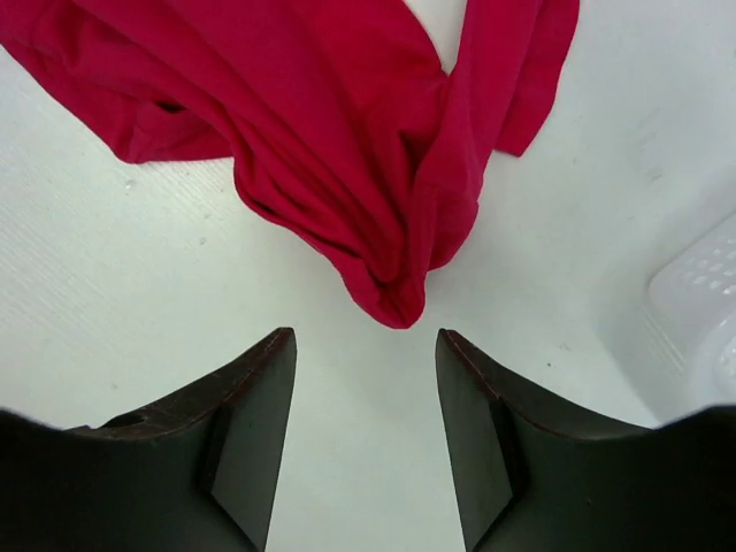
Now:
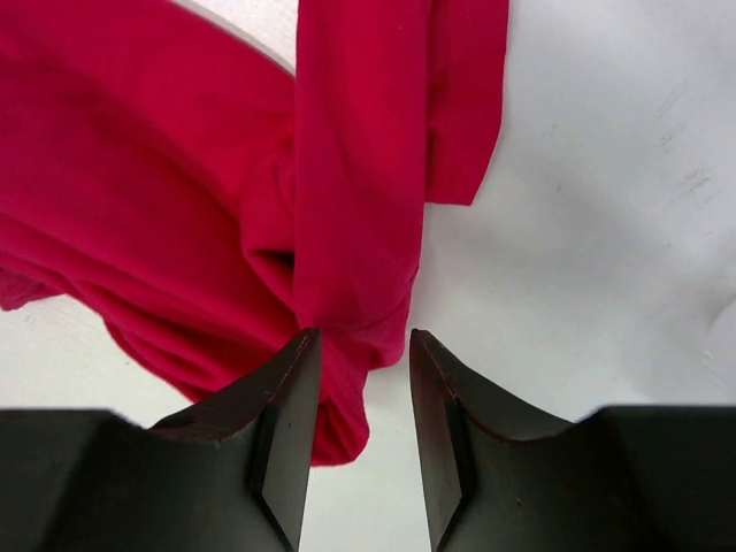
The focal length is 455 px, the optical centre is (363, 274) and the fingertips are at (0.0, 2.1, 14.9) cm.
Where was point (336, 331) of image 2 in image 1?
[441, 205]
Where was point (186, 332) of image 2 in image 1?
[316, 190]
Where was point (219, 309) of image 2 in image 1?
[350, 175]
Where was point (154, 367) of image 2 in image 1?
[281, 216]
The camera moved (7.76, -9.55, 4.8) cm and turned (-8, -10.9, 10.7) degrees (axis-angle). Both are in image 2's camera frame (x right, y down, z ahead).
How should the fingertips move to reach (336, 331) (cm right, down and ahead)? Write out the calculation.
Same point in image 1: (441, 205)
Lens distortion: small
Corrected for the turn = (441, 205) rotated by (8, 10.9, -10.7) degrees = (516, 110)
Parallax in y = 110 − 331 = -221 px
Pixels from centre = 110 − 274 = -164 px
Depth = (focal length × move down − pixels from centre × move ahead) / parallax = (455 × (-9.55) − (-164) × 4.8) / (-221) = (-4345.25 − (-787.2)) / (-221) = -3558.05 / (-221) = 16.1 cm
Right of the camera = (x − centre x) × depth / focal length = (336 − 363) × 16.1 / 455 = -1.0 cm
Down from the camera = (y − centre y) × depth / focal length = (331 − 274) × 16.1 / 455 = 2.0 cm
Offset = (right, down, depth) − fingertips = (-1.0, 2.0, 16.1) − (0.0, 2.1, 14.9) = (-1.0, -0.1, 1.2) cm
Between the fingers? maybe
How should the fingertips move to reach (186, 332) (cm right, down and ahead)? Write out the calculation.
Same point in image 1: (316, 190)
Lens distortion: small
Corrected for the turn = (316, 190) rotated by (8, 10.9, -10.7) degrees = (381, 125)
Parallax in y = 125 − 332 = -207 px
Pixels from centre = 125 − 274 = -149 px
Depth = (focal length × move down − pixels from centre × move ahead) / parallax = (455 × (-9.55) − (-149) × 4.8) / (-207) = (-4345.25 − (-715.2)) / (-207) = -3630.05 / (-207) = 17.5 cm
Right of the camera = (x − centre x) × depth / focal length = (186 − 363) × 17.5 / 455 = -6.8 cm
Down from the camera = (y − centre y) × depth / focal length = (332 − 274) × 17.5 / 455 = 2.2 cm
Offset = (right, down, depth) − fingertips = (-6.8, 2.2, 17.5) − (0.0, 2.1, 14.9) = (-6.8, 0.1, 2.6) cm
Between the fingers? no
